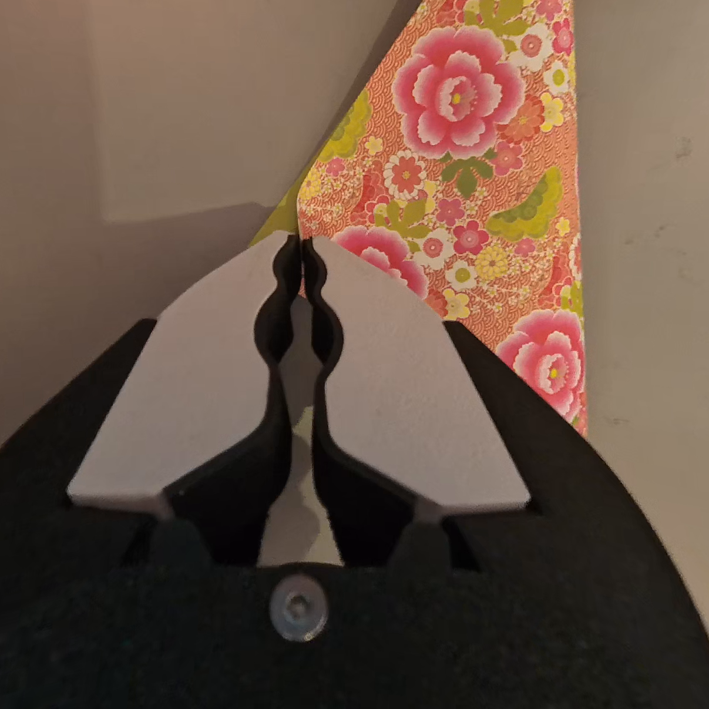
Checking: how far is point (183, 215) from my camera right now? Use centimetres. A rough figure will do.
13
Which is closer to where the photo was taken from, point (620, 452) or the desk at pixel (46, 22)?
desk at pixel (46, 22)
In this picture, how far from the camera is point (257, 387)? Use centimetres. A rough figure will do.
8
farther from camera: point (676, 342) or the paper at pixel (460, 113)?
point (676, 342)
